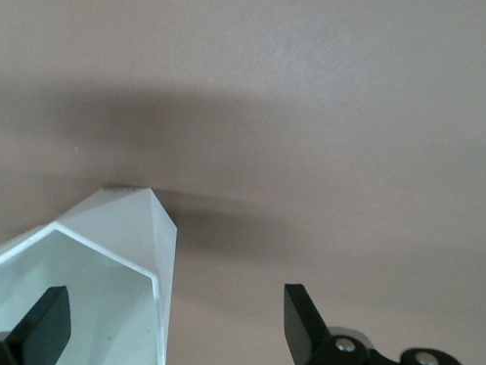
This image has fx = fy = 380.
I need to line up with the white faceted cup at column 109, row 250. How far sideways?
In the left-right direction, the white faceted cup at column 109, row 250 is displaced from the claw by 25 millimetres left.
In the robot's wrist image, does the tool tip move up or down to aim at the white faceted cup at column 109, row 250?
To aim directly at the white faceted cup at column 109, row 250, the end effector must shift, in its own camera frame, up.
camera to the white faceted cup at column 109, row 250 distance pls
The range from the camera to the white faceted cup at column 109, row 250 is 144 millimetres.
